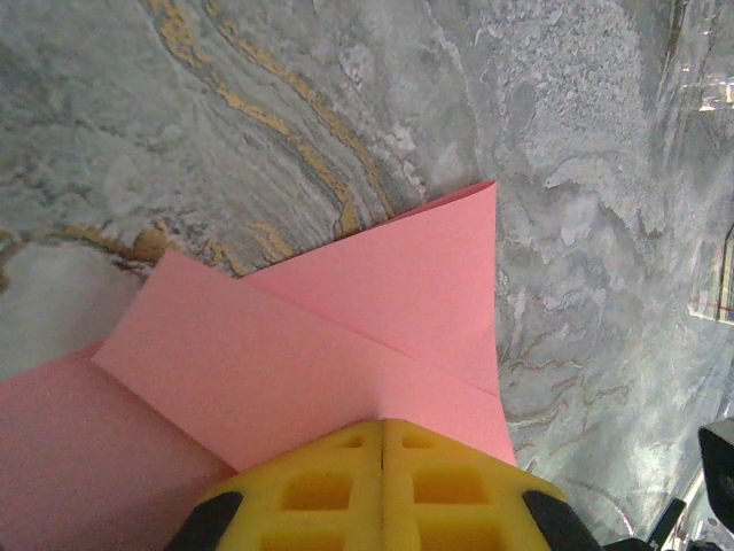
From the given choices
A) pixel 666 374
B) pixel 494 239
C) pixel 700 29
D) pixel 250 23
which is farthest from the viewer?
pixel 666 374

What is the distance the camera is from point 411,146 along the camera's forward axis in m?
0.082

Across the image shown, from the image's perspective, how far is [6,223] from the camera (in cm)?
4.6

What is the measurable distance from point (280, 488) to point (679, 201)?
22.5cm

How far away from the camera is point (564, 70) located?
11.3 cm

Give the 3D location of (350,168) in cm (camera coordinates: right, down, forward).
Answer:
(-0.4, -1.8, 7.4)

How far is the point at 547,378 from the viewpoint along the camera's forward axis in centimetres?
15.0

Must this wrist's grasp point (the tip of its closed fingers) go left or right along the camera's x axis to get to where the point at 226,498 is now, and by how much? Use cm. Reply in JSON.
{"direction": "left", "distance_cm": 2.2}

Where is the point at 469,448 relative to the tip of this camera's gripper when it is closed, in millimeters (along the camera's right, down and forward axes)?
(15, -6, -17)

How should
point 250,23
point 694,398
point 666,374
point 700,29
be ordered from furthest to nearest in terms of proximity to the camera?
point 694,398, point 666,374, point 700,29, point 250,23

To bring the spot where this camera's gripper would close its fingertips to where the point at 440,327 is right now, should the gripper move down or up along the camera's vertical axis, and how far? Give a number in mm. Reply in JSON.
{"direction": "up", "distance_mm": 24}

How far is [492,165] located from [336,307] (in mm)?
51

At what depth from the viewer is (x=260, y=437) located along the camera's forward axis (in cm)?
7.1

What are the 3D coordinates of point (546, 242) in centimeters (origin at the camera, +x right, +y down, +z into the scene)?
(4.9, -0.9, 12.8)

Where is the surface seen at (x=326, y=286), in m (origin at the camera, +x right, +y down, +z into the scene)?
(-0.008, 0.002, 0.074)

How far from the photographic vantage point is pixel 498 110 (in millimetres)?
98

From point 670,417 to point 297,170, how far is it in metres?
0.355

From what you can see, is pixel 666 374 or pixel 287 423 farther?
pixel 666 374

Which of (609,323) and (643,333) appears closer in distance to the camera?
(609,323)

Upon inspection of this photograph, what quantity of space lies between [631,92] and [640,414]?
0.192 m

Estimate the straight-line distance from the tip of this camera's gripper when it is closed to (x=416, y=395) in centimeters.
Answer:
1.3

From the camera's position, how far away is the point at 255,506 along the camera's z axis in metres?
0.060

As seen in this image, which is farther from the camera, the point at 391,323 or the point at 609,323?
the point at 609,323

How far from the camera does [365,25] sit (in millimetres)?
70

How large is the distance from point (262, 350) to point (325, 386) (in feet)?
0.050

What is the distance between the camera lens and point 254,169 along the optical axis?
0.063m
